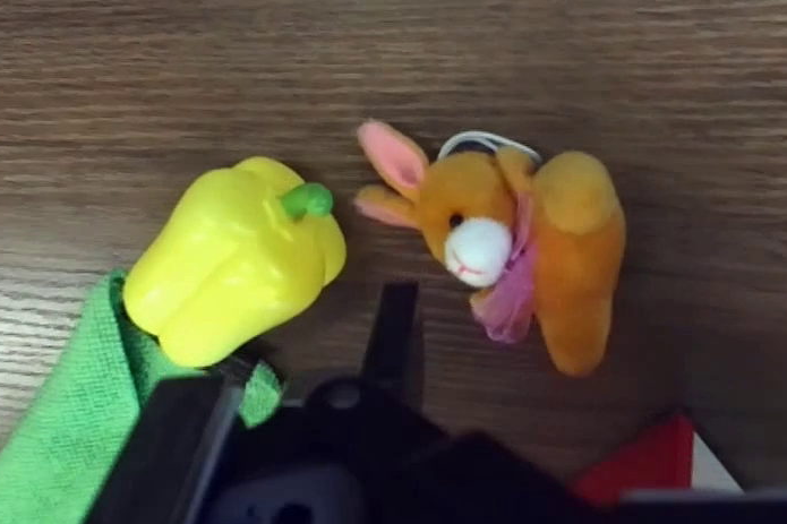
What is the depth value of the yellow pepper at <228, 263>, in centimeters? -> Approximately 23.0cm.
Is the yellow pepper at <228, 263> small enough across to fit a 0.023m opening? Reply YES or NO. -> NO.
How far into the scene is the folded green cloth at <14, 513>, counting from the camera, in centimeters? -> About 30.1cm.
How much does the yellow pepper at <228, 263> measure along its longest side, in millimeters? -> I'd put the yellow pepper at <228, 263> at 65mm.
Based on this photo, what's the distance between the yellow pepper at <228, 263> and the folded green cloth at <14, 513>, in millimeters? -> It's about 156mm.
